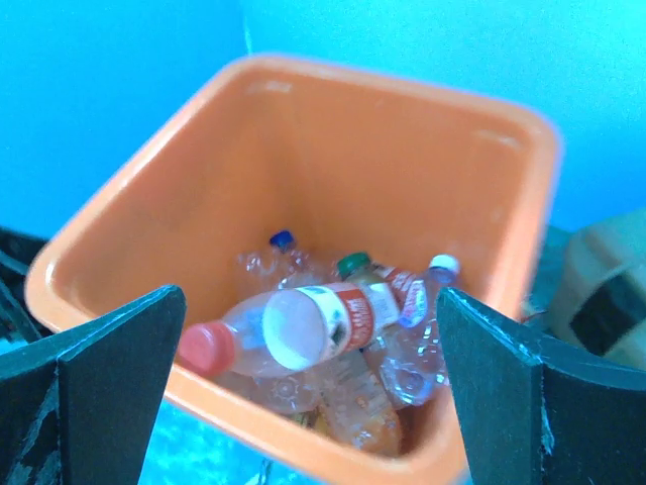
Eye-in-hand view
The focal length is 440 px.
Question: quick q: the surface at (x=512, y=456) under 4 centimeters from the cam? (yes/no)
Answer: No

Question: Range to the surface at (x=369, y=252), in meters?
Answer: Somewhere near 0.558 meters.

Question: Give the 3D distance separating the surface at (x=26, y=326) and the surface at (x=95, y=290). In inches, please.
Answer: 3.1 inches

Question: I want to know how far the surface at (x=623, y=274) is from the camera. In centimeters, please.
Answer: Looks like 43.3 centimeters.

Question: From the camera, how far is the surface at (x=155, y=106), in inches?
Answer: Around 31.9 inches.

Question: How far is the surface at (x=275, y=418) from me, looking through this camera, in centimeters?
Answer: Depth: 22.1 centimeters.

